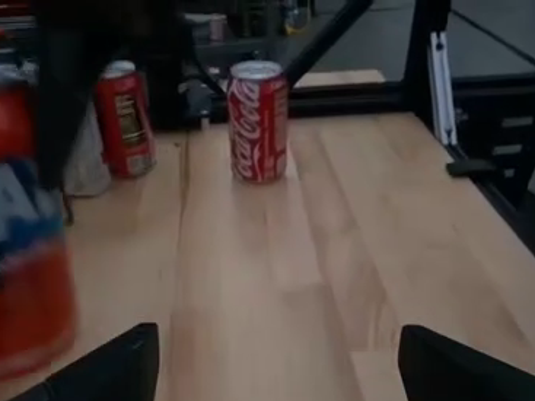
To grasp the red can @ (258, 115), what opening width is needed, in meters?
About 0.062 meters

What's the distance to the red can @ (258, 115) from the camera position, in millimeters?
About 496 millimeters

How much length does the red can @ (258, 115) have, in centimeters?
About 12.9 centimeters

